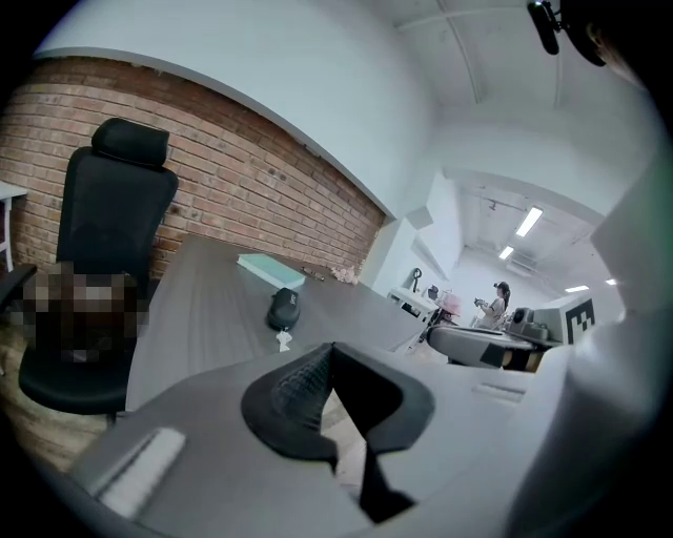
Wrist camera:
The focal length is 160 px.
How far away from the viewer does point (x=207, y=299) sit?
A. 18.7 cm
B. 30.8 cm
B
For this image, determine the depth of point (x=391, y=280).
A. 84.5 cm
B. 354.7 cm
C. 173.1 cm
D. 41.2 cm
C
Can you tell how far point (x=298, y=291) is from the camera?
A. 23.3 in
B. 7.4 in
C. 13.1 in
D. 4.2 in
A
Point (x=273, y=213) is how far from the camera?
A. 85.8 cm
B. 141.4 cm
A
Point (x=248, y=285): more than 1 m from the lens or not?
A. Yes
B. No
B
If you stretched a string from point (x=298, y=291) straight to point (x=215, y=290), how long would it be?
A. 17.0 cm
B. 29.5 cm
B
